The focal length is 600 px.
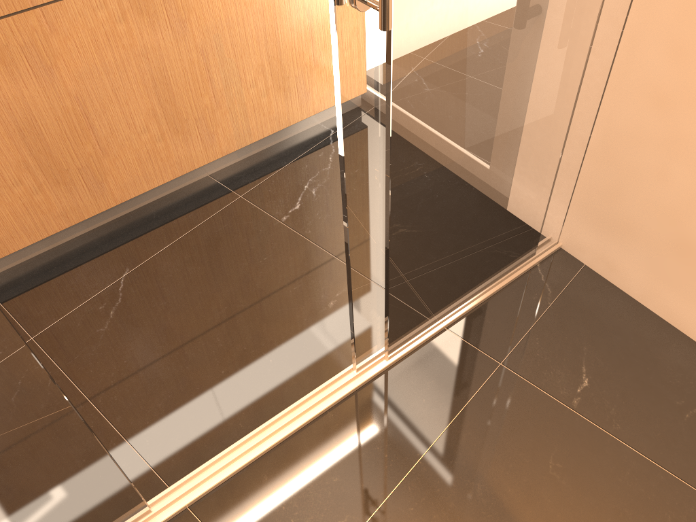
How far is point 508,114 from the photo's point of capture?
161 centimetres

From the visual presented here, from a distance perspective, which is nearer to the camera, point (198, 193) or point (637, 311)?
point (637, 311)

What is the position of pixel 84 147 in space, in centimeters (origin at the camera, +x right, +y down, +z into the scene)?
(-99, -43, 226)

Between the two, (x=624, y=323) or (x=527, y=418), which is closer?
(x=527, y=418)

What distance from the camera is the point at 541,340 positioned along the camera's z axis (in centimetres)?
209

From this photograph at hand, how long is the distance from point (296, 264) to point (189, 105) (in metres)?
0.78

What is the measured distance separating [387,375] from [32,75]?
1549 mm

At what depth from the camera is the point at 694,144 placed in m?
1.72

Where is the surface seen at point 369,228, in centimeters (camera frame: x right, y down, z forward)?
(6, -8, 157)

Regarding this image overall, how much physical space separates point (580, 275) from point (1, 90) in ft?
6.98

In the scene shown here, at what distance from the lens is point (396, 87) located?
50.3 inches

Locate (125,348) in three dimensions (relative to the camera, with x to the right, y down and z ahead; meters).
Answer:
(-0.79, 0.31, 2.14)

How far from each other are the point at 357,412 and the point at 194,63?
1459 millimetres

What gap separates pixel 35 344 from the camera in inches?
85.1

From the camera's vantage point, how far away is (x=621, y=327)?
211 cm

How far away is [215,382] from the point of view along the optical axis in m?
2.03

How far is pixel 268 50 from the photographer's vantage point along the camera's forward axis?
8.25 feet

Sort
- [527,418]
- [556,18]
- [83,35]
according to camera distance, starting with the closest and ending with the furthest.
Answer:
1. [556,18]
2. [527,418]
3. [83,35]

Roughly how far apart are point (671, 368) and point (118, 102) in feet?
7.08

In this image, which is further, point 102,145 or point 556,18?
point 102,145

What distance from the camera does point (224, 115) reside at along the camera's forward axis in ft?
8.42

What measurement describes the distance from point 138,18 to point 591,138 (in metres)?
1.61

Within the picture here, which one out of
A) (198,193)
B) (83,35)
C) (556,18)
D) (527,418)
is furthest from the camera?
(198,193)
